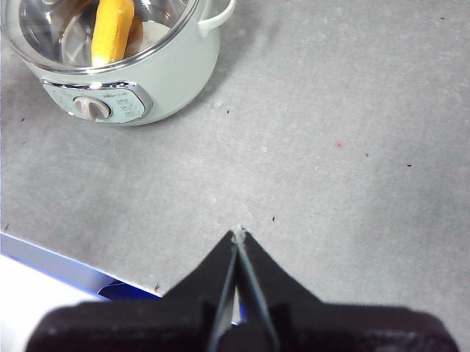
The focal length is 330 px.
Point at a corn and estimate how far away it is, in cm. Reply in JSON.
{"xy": [114, 28], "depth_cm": 41.9}
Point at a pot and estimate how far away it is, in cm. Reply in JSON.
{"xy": [169, 81], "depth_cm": 38.9}
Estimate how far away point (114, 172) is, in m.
0.451
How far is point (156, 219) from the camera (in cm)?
42.7
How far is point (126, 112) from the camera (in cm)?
40.0
